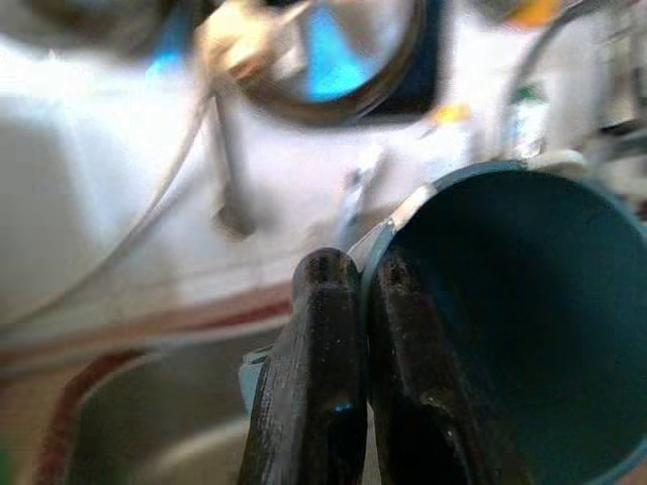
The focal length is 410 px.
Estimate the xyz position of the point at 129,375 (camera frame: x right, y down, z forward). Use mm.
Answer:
(-215, 148, 442)

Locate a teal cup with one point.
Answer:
(527, 322)

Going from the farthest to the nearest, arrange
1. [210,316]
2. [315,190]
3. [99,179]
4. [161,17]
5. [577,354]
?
[315,190] > [210,316] > [99,179] > [161,17] > [577,354]

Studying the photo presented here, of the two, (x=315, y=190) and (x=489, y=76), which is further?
(x=489, y=76)

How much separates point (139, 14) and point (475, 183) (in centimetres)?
41.6

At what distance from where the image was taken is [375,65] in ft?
1.65

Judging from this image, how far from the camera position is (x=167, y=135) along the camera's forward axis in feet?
1.61

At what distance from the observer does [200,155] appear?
1.670ft

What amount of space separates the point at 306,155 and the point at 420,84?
7.48 inches

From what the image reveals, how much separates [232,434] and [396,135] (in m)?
0.48

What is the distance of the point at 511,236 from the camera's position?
109 millimetres

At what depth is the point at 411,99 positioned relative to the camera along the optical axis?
1.914ft

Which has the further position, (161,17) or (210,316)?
(210,316)

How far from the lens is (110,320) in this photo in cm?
51.1

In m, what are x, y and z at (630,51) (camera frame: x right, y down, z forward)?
(0.541, -0.338, 0.724)

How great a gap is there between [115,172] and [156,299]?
6.63 inches

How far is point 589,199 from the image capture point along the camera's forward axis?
0.08m

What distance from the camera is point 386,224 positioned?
0.08 metres
